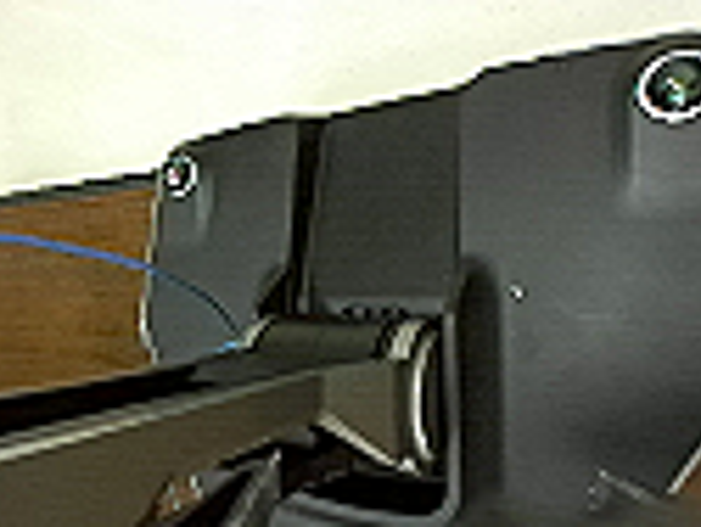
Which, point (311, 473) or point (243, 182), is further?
point (243, 182)

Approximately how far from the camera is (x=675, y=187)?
385 millimetres

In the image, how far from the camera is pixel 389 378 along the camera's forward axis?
0.359 metres

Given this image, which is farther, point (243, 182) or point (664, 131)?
point (243, 182)

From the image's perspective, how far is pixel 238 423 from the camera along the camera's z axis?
0.248 m

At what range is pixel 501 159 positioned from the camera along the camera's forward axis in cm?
44.9

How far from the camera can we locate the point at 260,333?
455 millimetres

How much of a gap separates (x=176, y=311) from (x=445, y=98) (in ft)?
1.322

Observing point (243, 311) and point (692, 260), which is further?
point (243, 311)

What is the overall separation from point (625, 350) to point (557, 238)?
0.333ft

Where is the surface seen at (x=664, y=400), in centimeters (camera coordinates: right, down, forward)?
(23.1, 10.1, 36.9)

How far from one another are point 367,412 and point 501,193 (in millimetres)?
227

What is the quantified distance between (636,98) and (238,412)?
1.248ft

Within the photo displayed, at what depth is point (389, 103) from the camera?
57.6 centimetres

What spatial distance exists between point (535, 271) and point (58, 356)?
1.033 metres

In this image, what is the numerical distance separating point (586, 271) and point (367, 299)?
214 mm

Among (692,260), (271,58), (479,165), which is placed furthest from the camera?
(271,58)

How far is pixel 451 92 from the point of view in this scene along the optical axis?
531 millimetres

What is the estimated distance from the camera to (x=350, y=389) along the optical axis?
1.091ft

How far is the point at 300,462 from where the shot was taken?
0.323 m

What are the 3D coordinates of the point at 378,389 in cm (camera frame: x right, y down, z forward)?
(2.0, 8.8, 35.1)

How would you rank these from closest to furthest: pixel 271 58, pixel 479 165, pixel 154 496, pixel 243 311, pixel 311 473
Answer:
1. pixel 154 496
2. pixel 311 473
3. pixel 479 165
4. pixel 243 311
5. pixel 271 58

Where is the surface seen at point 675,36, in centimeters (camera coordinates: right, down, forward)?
(25.3, -17.7, 39.0)
